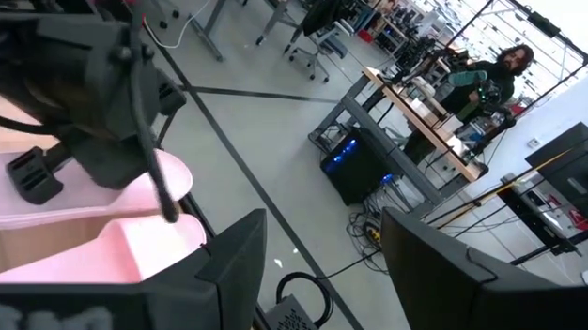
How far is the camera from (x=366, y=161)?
8.041 ft

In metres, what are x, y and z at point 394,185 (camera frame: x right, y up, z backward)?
(0.903, -0.181, -2.724)

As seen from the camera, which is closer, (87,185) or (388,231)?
(388,231)

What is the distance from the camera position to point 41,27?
19.8cm

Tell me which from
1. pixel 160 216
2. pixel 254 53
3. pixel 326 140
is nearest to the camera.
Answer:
pixel 160 216

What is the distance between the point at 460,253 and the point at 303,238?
192.3 cm

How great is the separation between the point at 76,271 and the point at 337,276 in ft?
5.749

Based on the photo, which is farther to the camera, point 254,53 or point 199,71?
point 254,53

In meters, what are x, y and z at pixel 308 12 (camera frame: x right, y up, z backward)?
(0.176, 1.858, -3.706)

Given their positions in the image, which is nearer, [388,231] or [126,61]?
[388,231]

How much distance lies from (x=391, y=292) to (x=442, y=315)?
2.279 m

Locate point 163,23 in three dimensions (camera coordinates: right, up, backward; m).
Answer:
(-1.139, 1.237, -2.650)

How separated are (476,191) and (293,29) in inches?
130.25

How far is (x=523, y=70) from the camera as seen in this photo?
2.646m

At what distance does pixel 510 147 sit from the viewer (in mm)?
2816

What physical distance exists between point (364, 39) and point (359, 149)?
2713mm

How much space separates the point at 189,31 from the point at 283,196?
1.915 metres

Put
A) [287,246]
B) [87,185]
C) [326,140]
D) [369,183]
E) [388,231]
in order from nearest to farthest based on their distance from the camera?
1. [388,231]
2. [87,185]
3. [287,246]
4. [369,183]
5. [326,140]

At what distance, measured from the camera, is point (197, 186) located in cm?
171.1

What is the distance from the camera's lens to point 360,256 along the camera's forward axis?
2166 mm

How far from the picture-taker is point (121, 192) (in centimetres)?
36.7

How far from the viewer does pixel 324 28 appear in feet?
12.732

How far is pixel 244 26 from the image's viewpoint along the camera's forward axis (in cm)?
383.9
